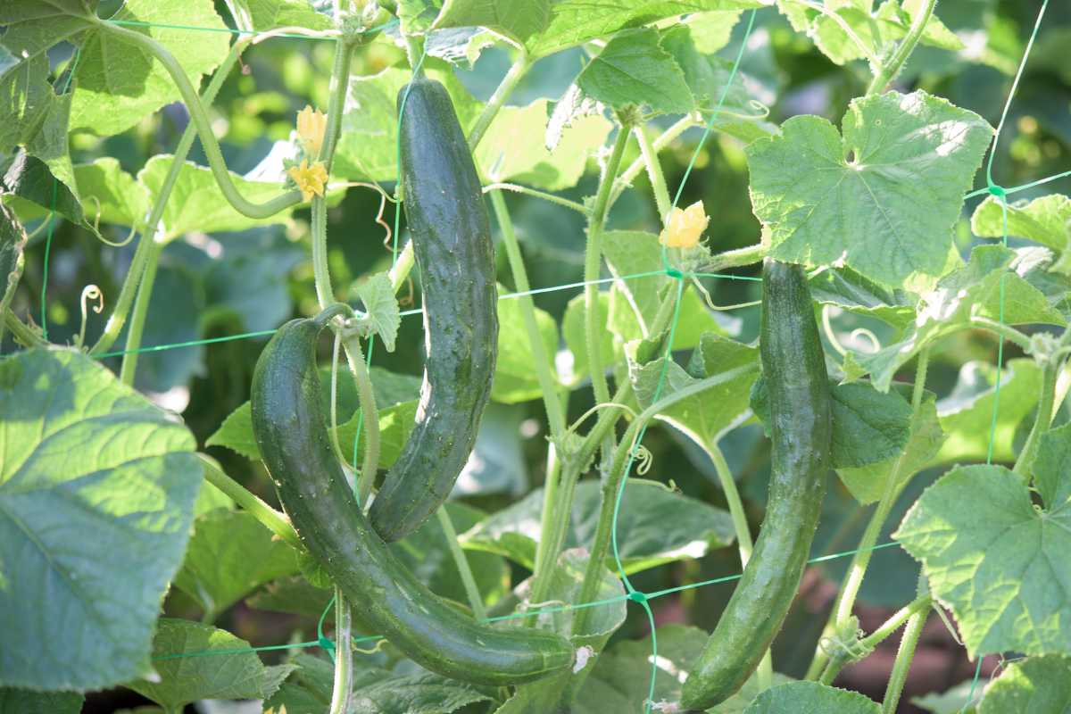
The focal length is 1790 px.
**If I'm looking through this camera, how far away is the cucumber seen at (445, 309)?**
81.1 centimeters.

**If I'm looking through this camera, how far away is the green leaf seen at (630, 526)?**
109.7 centimeters.

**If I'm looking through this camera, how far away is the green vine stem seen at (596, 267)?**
92.2 centimeters.

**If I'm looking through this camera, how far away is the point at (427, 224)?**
81.3 centimeters.

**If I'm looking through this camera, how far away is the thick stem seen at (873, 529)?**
89.1 centimeters.

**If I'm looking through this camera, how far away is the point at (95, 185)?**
100.6 centimeters.

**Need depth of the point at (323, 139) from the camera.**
85.8 centimeters.

